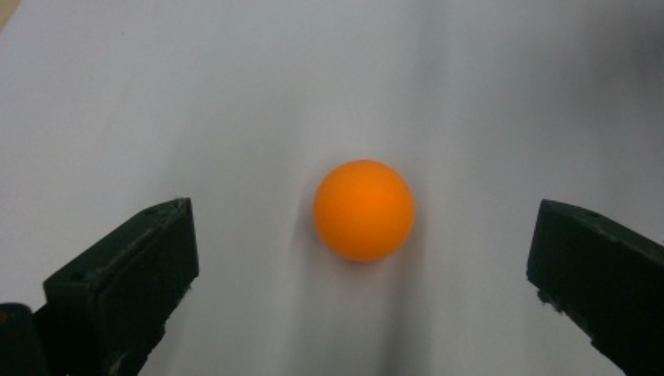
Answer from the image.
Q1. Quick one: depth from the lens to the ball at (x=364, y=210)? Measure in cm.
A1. 12.0 cm

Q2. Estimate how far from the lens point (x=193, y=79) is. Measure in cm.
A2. 19.5 cm

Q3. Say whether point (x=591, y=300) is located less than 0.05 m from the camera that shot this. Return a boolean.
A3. False

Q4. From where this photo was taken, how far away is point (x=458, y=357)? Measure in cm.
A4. 13.3 cm

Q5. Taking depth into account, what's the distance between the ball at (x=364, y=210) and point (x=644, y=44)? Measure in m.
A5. 0.185 m

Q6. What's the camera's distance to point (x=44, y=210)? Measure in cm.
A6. 17.2 cm

